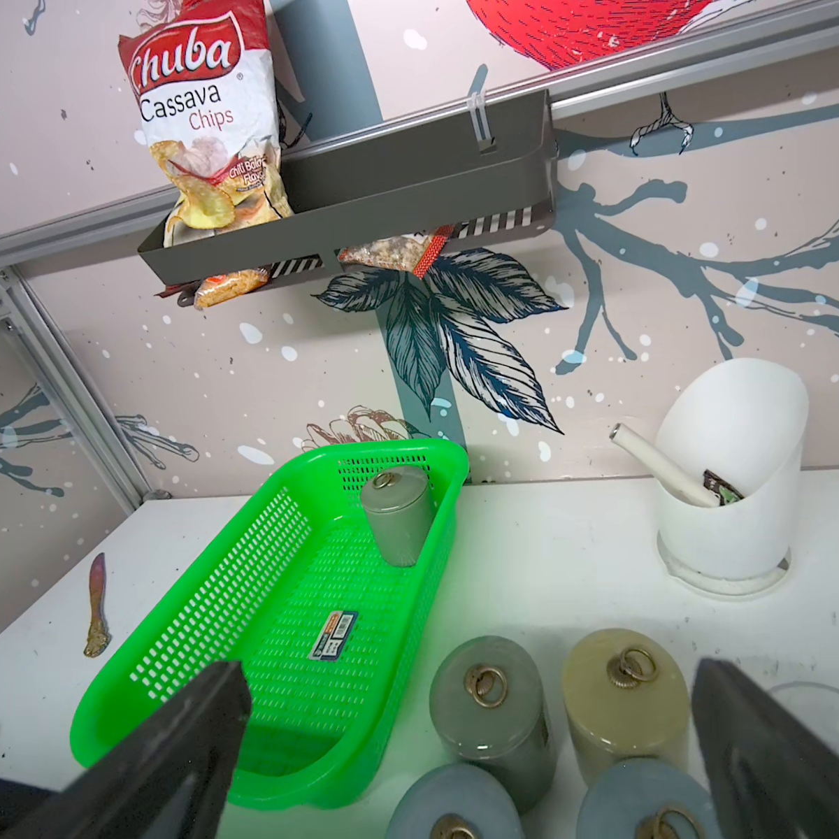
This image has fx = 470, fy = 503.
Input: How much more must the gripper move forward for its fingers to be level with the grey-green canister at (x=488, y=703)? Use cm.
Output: 13 centimetres.
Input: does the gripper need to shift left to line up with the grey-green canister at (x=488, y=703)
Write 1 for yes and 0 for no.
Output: 0
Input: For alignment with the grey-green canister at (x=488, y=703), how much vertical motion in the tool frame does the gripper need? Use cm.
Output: 21 centimetres down.
